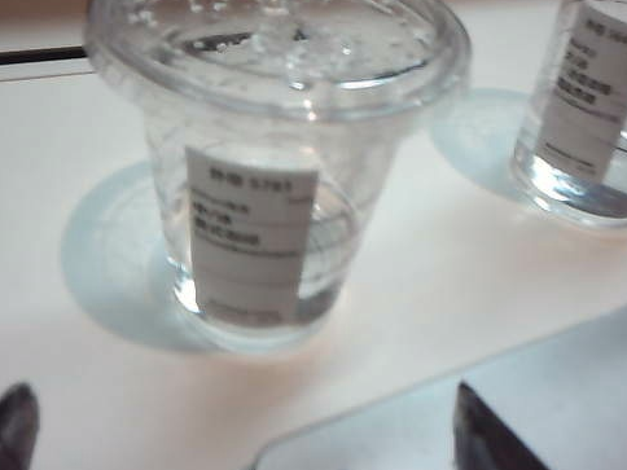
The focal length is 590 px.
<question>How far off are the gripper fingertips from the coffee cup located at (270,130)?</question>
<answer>Around 6.0 cm, I'd say.</answer>
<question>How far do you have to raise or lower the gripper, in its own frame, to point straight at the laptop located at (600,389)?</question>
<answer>The TCP, moving up or down in the gripper's own frame to center on the laptop located at (600,389), needs to go 6.7 cm down.</answer>
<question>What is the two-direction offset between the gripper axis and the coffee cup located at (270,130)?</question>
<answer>The gripper should go 0.2 cm to the right and 2.3 cm up.</answer>
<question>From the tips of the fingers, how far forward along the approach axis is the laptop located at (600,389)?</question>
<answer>Looks like 6.2 cm.</answer>
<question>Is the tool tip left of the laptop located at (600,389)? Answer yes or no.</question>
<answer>Yes</answer>
